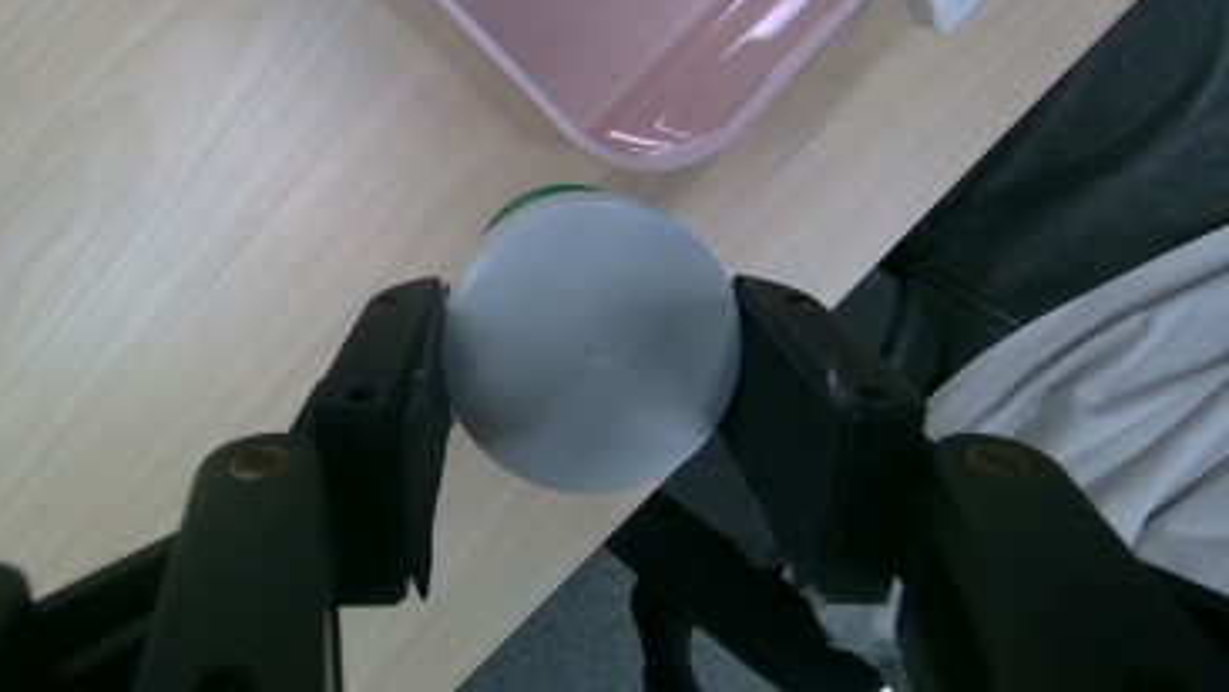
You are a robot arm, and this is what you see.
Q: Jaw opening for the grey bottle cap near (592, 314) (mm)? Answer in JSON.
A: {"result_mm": 40}
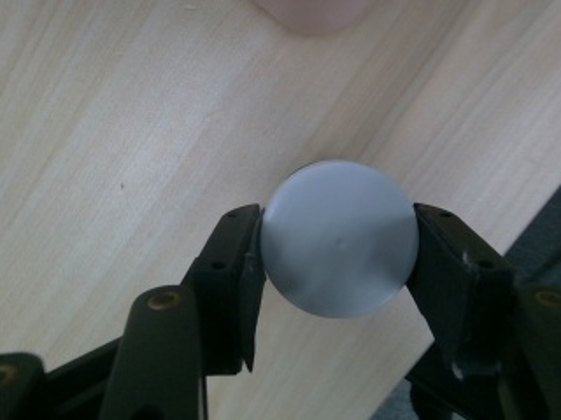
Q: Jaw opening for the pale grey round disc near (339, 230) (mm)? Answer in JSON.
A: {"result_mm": 39}
